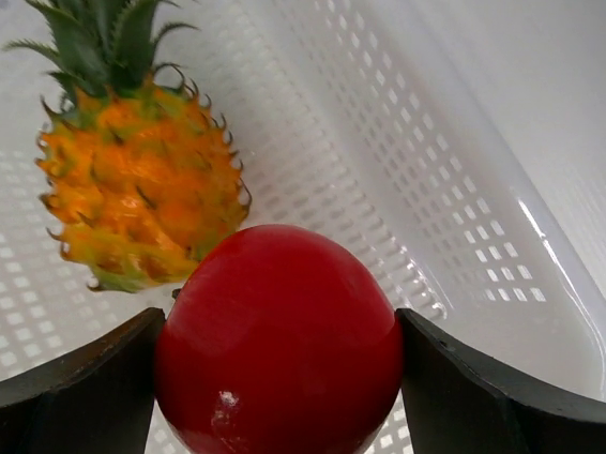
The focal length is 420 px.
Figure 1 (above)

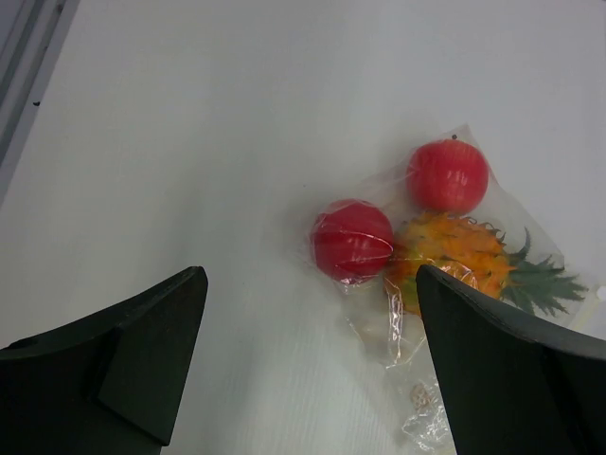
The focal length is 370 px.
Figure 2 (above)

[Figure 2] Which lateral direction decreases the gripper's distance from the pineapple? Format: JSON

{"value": "right"}

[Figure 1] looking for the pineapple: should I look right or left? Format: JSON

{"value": "left"}

